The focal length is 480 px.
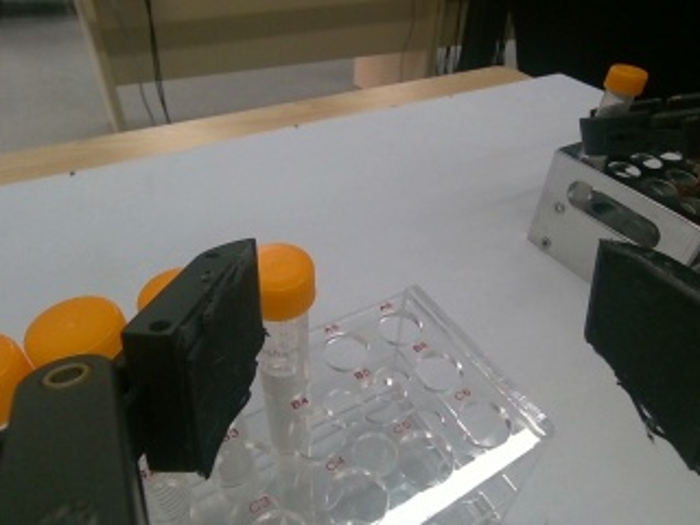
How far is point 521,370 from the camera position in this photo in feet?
0.837

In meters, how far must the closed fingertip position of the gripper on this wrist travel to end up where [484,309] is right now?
0.191

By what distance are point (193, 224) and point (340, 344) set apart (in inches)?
8.28

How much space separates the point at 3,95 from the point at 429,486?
9.009 feet

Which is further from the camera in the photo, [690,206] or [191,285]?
[690,206]

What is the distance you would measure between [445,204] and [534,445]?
0.254m

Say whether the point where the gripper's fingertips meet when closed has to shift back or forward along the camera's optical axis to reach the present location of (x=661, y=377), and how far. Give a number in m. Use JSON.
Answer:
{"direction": "back", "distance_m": 0.036}

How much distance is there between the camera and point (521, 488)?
0.206 m

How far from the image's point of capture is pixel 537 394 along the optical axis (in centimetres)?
24.4

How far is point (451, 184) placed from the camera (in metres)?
0.401

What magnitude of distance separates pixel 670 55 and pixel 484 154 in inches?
35.60

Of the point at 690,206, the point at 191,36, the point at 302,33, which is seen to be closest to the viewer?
the point at 690,206

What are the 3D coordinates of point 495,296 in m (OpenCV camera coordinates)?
(0.093, 0.022, 0.299)

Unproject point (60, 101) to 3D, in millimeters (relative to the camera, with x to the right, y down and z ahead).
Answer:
(-1297, -722, 2188)

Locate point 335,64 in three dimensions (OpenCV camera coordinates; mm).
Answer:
(-75, -1080, 2591)

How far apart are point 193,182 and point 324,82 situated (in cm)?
216.3

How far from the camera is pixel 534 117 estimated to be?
51.8 cm

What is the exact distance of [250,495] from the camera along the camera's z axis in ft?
0.450

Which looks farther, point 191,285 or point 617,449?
point 617,449

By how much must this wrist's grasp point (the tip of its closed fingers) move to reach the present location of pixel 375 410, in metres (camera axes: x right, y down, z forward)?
(-0.007, 0.042, 0.045)

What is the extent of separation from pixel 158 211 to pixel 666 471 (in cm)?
35.2

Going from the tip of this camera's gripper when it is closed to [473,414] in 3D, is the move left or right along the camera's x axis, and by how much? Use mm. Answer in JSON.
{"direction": "right", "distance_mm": 25}

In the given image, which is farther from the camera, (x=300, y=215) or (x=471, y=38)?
(x=471, y=38)

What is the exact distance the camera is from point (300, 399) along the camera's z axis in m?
0.159

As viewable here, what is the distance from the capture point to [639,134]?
257 millimetres

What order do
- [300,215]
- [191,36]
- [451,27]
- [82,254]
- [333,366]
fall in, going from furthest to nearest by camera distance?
[451,27]
[191,36]
[300,215]
[82,254]
[333,366]

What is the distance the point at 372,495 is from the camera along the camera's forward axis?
0.451ft
